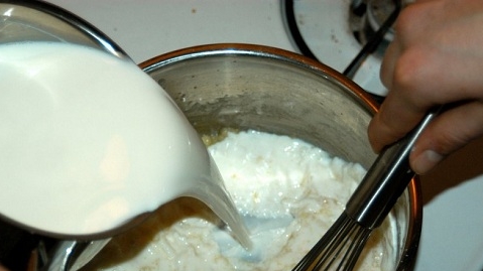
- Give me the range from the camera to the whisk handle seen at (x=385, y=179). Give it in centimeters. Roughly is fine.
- 64 cm
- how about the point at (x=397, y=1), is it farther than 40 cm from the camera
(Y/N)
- Y
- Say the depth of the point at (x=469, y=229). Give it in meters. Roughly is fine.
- 0.74 m
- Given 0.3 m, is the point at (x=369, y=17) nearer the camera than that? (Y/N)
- N
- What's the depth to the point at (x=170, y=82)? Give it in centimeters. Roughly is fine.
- 74 cm
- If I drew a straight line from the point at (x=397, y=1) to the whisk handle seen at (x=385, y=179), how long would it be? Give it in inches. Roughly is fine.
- 8 in
